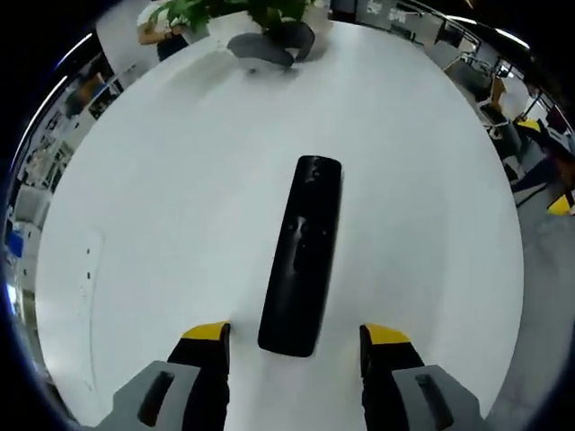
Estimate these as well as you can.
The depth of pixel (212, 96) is 21.3 centimetres.
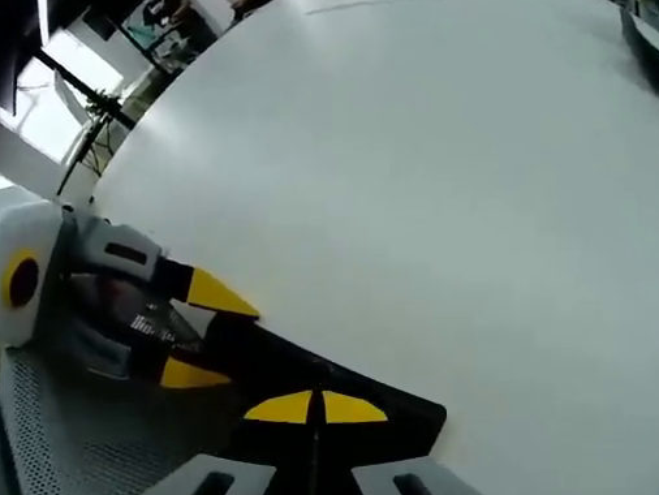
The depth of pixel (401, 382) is 12.7 centimetres.
